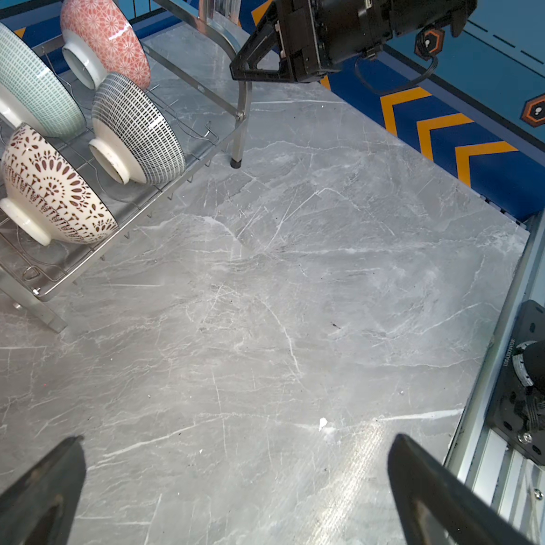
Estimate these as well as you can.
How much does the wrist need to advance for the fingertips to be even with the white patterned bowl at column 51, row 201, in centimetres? 19.1
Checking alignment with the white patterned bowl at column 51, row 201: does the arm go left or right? left
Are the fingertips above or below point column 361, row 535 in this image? above
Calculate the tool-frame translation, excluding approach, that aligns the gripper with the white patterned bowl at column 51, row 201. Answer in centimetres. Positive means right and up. -15.3, 2.3
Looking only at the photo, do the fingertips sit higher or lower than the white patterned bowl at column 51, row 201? lower
